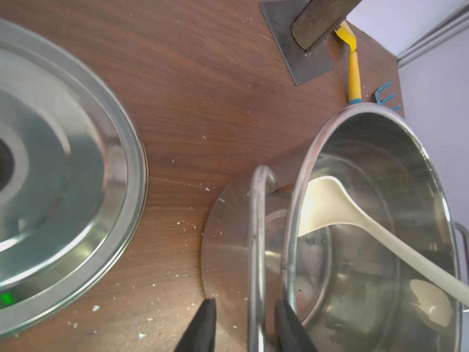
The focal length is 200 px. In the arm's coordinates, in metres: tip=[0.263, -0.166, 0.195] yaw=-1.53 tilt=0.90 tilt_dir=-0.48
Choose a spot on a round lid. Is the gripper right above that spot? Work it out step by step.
Round lid: at (52, 182)
Going straight down, the gripper lands at: (243, 296)
Gap right in the picture ≈ -0.114 m
Gap up in the picture ≈ 0.076 m
Picture right, in the arm's axes = (cos(yaw), sin(yaw)) = (cos(-1.53), sin(-1.53)) = (0.041, -0.999)
Picture up, in the arm's axes = (-sin(yaw), cos(yaw)) = (0.999, 0.041)
Move = gap right × picture right + gap up × picture up = -0.114 × (0.041, -0.999) + 0.076 × (0.999, 0.041) = (0.071, 0.117) m
New position = tip + move = (0.263, -0.166) + (0.071, 0.117) = (0.334, -0.049) m
Length of the move = √(0.071² + 0.117²) = 0.137 m
Lined up (within 0.02 m)? 0.137 ≥ 0.02, so no
